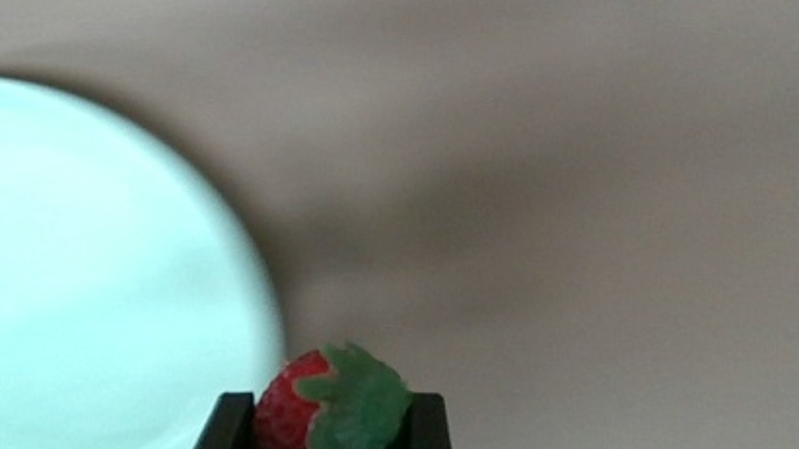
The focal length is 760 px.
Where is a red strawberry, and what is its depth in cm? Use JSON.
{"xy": [327, 420], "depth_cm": 14.3}
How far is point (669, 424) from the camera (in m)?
0.310
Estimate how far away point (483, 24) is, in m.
0.259
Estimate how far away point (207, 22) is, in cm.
26.1
